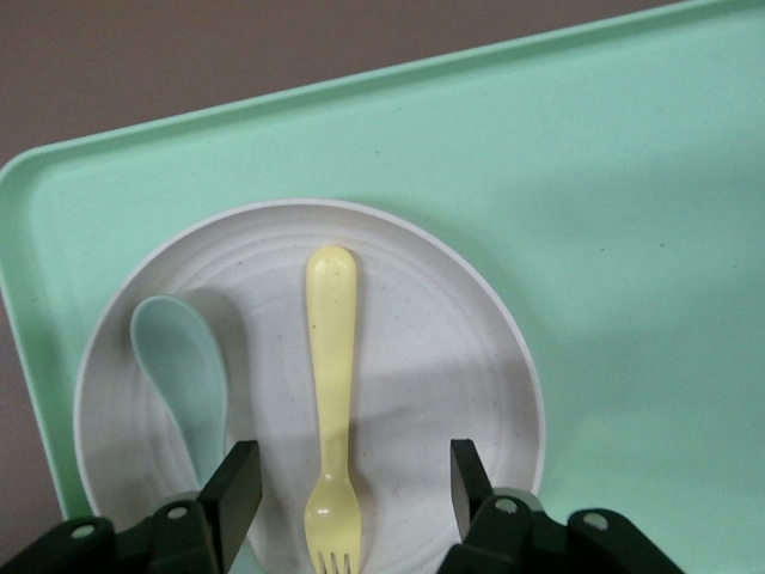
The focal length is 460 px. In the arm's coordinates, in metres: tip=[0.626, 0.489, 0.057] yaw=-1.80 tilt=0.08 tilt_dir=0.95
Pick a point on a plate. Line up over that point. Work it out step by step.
Plate: pixel (418, 360)
Going straight down, the gripper lands at: (369, 409)
Offset right in the image ≈ 0.022 m
Offset up in the image ≈ 0.023 m
Image right, in the arm's axes = (cos(yaw), sin(yaw)) = (cos(-1.80), sin(-1.80)) = (-0.227, -0.974)
Image up, in the arm's axes = (-sin(yaw), cos(yaw)) = (0.974, -0.227)
Move = offset right × image right + offset up × image up = 0.022 × (-0.227, -0.974) + 0.023 × (0.974, -0.227) = (0.017, -0.027) m
Goal = tip + move = (0.626, 0.489) + (0.017, -0.027) = (0.643, 0.462) m
Distance to move = √(0.017² + (-0.027)²) = 0.032 m
Lined up before the move (within 0.02 m)? 0.032 ≥ 0.02, so no
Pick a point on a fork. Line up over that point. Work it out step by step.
Fork: pixel (331, 360)
Going straight down, the gripper lands at: (369, 409)
Offset right in the image ≈ -0.015 m
Offset up in the image ≈ 0.025 m
Image right, in the arm's axes = (cos(yaw), sin(yaw)) = (cos(-1.80), sin(-1.80)) = (-0.227, -0.974)
Image up, in the arm's axes = (-sin(yaw), cos(yaw)) = (0.974, -0.227)
Move = offset right × image right + offset up × image up = -0.015 × (-0.227, -0.974) + 0.025 × (0.974, -0.227) = (0.028, 0.009) m
Goal = tip + move = (0.626, 0.489) + (0.028, 0.009) = (0.654, 0.498) m
Distance to move = √(0.028² + 0.009²) = 0.029 m
Lined up before the move (within 0.02 m)? 0.029 ≥ 0.02, so no
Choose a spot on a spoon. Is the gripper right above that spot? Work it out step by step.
Spoon: pixel (181, 360)
Going straight down, the gripper lands at: (369, 409)
Offset right in the image ≈ -0.080 m
Offset up in the image ≈ 0.026 m
Image right, in the arm's axes = (cos(yaw), sin(yaw)) = (cos(-1.80), sin(-1.80)) = (-0.227, -0.974)
Image up, in the arm's axes = (-sin(yaw), cos(yaw)) = (0.974, -0.227)
Move = offset right × image right + offset up × image up = -0.080 × (-0.227, -0.974) + 0.026 × (0.974, -0.227) = (0.043, 0.072) m
Goal = tip + move = (0.626, 0.489) + (0.043, 0.072) = (0.669, 0.561) m
Distance to move = √(0.043² + 0.072²) = 0.084 m
Lined up (within 0.02 m)? 0.084 ≥ 0.02, so no
